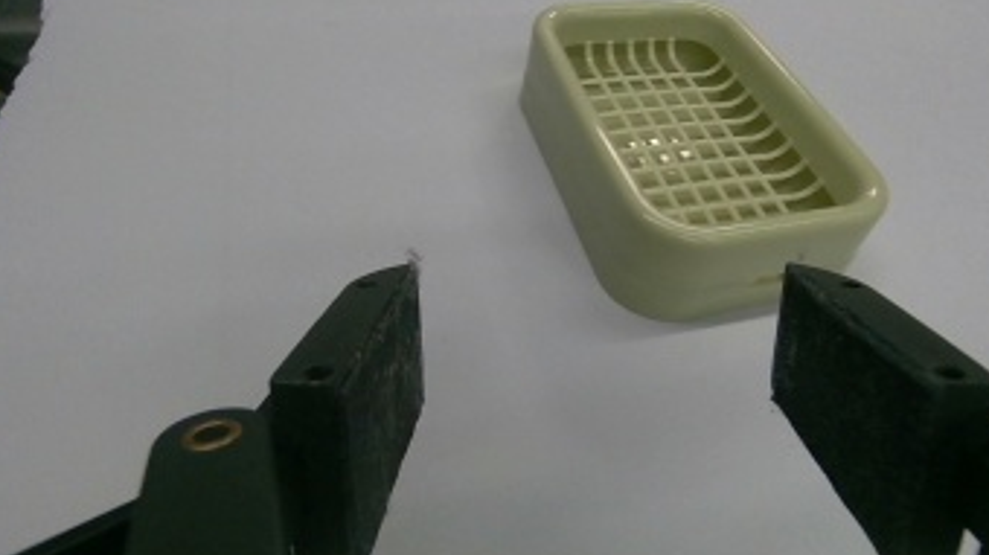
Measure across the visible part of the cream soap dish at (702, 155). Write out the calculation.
Physical size ≈ 9.1 cm
Edges: (565, 202), (806, 92)
Size in the image = √((806 - 565)² + (202 - 92)²) = 265 px
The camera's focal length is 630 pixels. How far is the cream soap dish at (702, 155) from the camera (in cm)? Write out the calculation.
Distance = focal length × physical size / size in the image = 630 × 9.1 / 265 = 21.6 cm
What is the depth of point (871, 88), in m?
0.28
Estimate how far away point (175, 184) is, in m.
0.20
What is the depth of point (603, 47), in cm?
23.9
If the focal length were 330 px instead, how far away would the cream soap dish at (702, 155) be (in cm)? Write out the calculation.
Distance = focal length × physical size / size in the image = 330 × 9.1 / 265 = 11.3 cm
